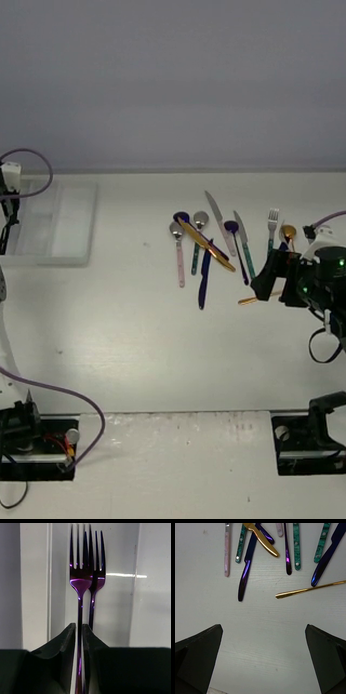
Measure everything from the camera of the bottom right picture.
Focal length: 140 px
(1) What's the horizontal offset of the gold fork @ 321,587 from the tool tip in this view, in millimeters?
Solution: 118 mm to the right
